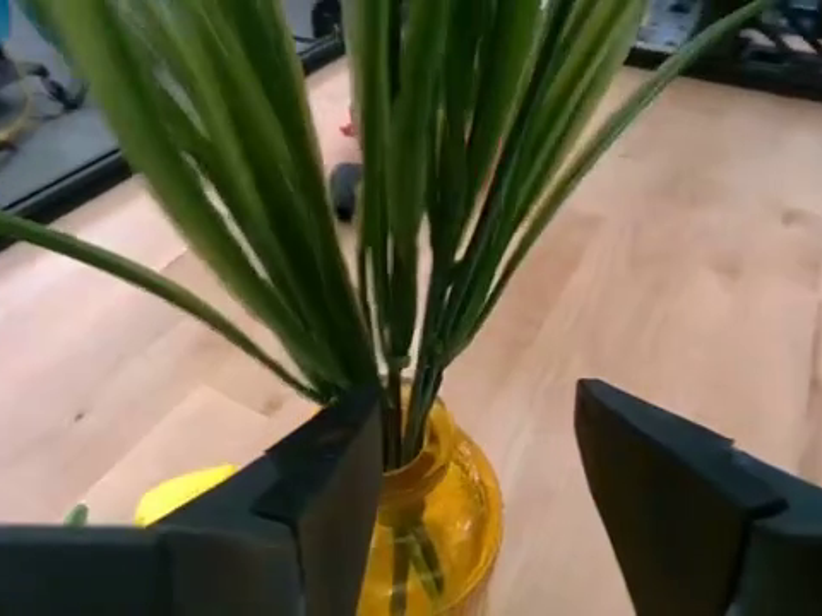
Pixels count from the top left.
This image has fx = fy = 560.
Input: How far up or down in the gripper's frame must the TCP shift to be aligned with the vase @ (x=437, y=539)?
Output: 0.042 m down.
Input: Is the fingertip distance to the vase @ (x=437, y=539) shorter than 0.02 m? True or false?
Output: False.
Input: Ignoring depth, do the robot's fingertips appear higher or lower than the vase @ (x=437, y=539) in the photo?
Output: Higher.
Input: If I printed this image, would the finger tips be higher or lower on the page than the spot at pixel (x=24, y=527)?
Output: Higher.
